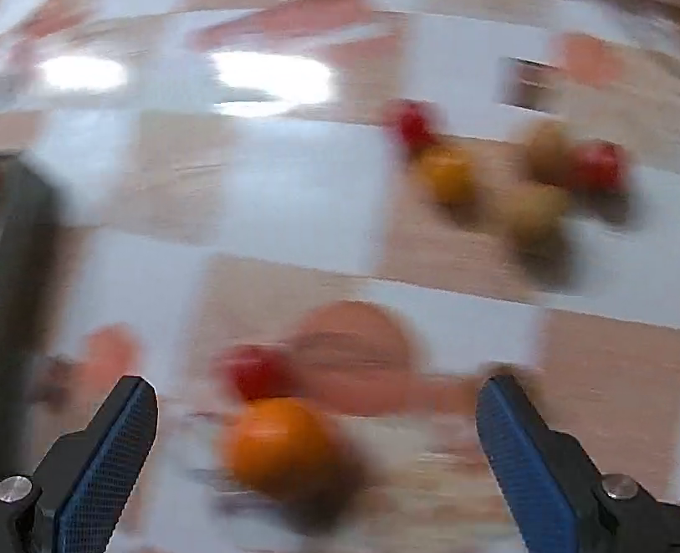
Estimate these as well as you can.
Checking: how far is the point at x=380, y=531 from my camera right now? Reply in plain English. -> The point at x=380, y=531 lies at roughly 6.7 in from the camera.
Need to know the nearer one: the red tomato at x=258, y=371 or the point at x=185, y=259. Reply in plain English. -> Weighing the red tomato at x=258, y=371 against the point at x=185, y=259 for camera distance, the nearer is the red tomato at x=258, y=371.
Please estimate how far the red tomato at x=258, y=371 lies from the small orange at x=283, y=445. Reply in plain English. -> As the crow flies, the red tomato at x=258, y=371 to the small orange at x=283, y=445 is 1.2 in.
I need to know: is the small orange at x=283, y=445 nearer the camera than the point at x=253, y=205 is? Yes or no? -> Yes.
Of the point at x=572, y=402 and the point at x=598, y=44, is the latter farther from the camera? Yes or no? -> Yes.
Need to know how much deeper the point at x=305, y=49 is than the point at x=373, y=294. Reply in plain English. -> The camera's distance to the point at x=305, y=49 is greater than its distance to the point at x=373, y=294 by 1.3 in.
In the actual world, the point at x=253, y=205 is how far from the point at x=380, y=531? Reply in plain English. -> Measured point to point, the point at x=253, y=205 and the point at x=380, y=531 are 5.4 in apart.
